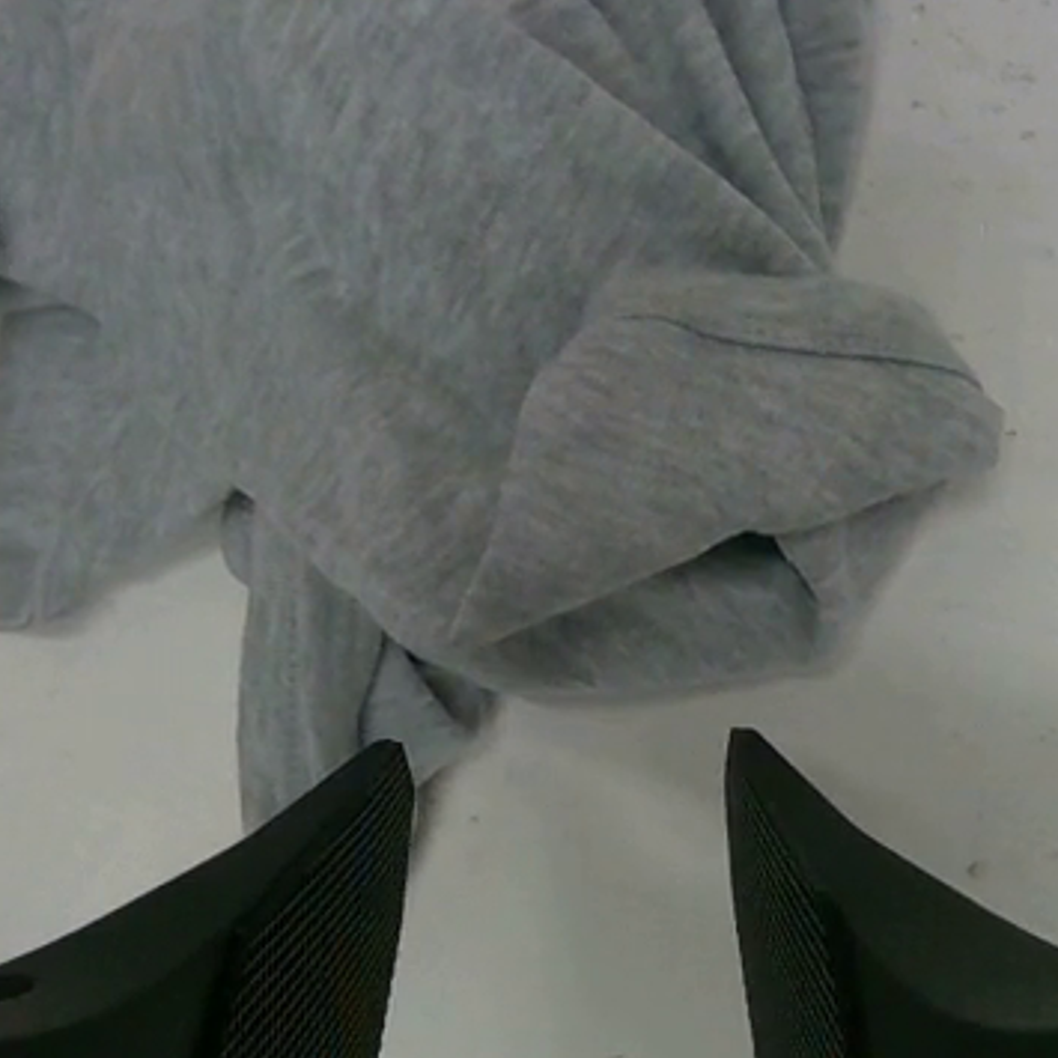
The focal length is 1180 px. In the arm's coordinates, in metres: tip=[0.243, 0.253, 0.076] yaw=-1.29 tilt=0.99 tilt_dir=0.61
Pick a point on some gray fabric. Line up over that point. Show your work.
Gray fabric: at (576, 195)
Where the gripper would land: (733, 732)
Offset right in the picture ≈ -0.006 m
Offset up in the picture ≈ 0.081 m
Picture right, in the arm's axes = (cos(yaw), sin(yaw)) = (cos(-1.29), sin(-1.29)) = (0.277, -0.961)
Picture up, in the arm's axes = (-sin(yaw), cos(yaw)) = (0.961, 0.277)
Move = offset right · picture right + offset up · picture up = -0.006 · (0.277, -0.961) + 0.081 · (0.961, 0.277) = (0.076, 0.028) m
New position = tip + move = (0.243, 0.253) + (0.076, 0.028) = (0.319, 0.281) m
Distance to move = √(0.076² + 0.028²) = 0.081 m
Lined up before the move (within 0.02 m)? 0.081 ≥ 0.02, so no
